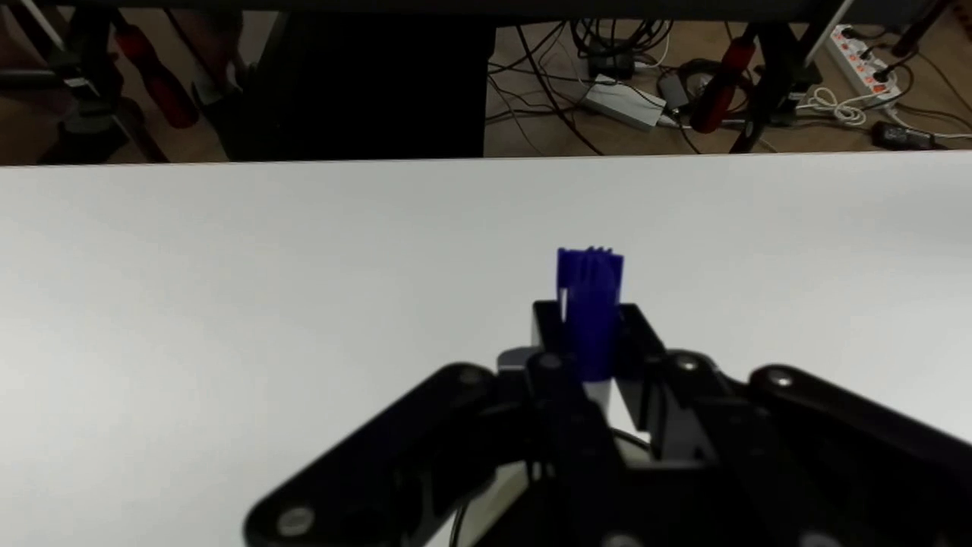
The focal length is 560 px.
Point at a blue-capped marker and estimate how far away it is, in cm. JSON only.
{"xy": [588, 268], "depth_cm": 16.0}
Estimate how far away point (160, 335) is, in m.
0.312
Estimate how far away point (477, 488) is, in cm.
12.2
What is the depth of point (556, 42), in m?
1.805
